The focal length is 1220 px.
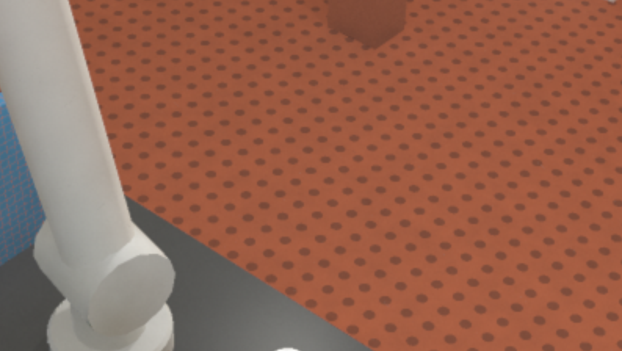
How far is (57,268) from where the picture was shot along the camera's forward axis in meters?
1.139

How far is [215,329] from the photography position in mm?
1263

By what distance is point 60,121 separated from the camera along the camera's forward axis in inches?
38.88

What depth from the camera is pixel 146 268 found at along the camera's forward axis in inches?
44.40

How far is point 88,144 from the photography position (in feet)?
3.348

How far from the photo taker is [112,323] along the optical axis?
1139mm

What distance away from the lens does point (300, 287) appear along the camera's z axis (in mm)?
2467

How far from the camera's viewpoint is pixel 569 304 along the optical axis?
2.453m
